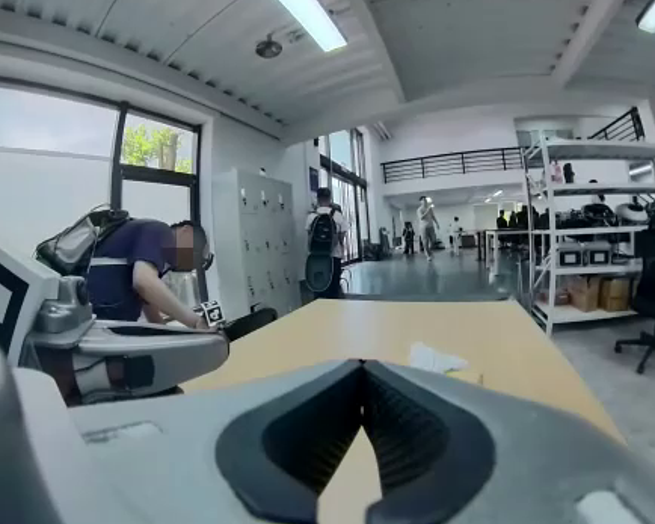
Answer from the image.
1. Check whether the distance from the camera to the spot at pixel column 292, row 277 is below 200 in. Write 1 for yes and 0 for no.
1
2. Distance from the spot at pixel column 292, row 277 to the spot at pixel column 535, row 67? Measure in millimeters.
About 3668 mm
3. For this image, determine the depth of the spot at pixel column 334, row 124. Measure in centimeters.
About 266.0 cm
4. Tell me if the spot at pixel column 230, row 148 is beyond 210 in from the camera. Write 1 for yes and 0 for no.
0
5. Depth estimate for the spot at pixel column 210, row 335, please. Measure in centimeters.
About 16.5 cm
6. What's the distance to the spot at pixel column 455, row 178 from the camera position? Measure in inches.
About 158.5 in
